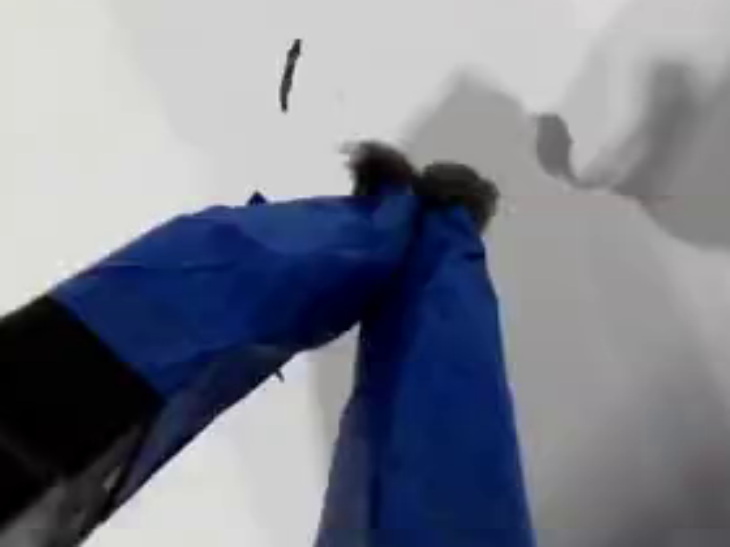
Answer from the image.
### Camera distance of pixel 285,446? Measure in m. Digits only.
0.202

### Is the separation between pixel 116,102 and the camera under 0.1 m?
No.

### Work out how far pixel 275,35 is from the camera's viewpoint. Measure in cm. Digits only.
19.3

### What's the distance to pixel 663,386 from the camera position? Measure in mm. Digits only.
166

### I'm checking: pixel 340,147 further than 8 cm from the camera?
Yes.

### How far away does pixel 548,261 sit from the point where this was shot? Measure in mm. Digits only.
173

